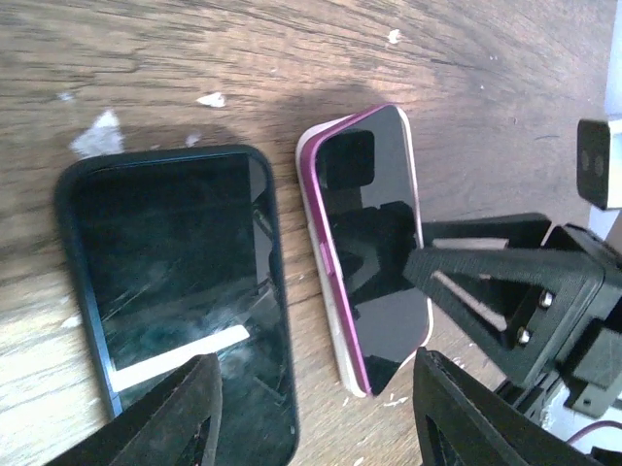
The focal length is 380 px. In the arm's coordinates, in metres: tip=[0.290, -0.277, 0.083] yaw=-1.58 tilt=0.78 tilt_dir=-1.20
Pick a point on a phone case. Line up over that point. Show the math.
Phone case: at (348, 354)
Where the gripper would land: (202, 310)
Gap right in the image ~ 0.078 m
Gap up in the image ~ -0.045 m
Image right, in the arm's axes = (cos(yaw), sin(yaw)) = (cos(-1.58), sin(-1.58)) = (-0.009, -1.000)
Image up, in the arm's axes = (-sin(yaw), cos(yaw)) = (1.000, -0.009)
Move = gap right * image right + gap up * image up = 0.078 * (-0.009, -1.000) + (-0.045) * (1.000, -0.009) = (-0.046, -0.078) m
New position = tip + move = (0.290, -0.277) + (-0.046, -0.078) = (0.244, -0.355) m
Distance to move = sqrt((-0.046)**2 + (-0.078)**2) = 0.091 m
Lined up to begin with (within 0.02 m)? 0.091 >= 0.02, so no
